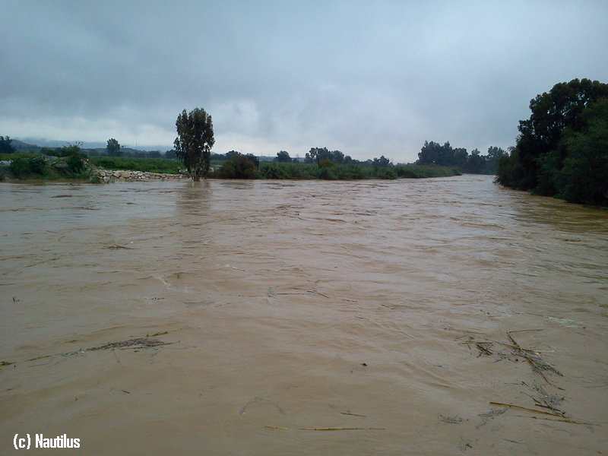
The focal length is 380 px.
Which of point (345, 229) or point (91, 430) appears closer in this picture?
point (91, 430)

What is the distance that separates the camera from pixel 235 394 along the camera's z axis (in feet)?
7.31

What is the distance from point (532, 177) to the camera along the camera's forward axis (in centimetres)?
3173

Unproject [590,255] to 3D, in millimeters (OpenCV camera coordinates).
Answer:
(5264, 509, 6891)

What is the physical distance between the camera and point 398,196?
74.2ft

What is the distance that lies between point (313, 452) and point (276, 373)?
74cm

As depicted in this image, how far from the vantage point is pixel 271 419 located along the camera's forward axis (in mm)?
2020

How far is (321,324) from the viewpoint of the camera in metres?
3.32

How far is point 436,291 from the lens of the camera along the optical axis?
4.37m

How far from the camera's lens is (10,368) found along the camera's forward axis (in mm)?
2445

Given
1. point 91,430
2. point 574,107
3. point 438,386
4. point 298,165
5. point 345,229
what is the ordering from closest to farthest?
1. point 91,430
2. point 438,386
3. point 345,229
4. point 574,107
5. point 298,165

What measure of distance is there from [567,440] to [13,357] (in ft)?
11.2

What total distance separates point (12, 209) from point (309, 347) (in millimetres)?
12244

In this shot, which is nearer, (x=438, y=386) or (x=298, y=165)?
(x=438, y=386)

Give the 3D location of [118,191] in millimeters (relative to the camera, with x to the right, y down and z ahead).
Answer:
(-9858, -1915, 19922)

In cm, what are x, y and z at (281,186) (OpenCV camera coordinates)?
(-179, -331, 2997)

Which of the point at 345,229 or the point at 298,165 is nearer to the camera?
the point at 345,229

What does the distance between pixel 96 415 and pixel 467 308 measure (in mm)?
3359

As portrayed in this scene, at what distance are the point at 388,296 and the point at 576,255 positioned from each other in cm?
485

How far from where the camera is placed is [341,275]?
4.98 m

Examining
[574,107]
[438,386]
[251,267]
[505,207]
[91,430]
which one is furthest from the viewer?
[574,107]

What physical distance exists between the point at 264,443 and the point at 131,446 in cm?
64

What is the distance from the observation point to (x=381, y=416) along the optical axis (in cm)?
209
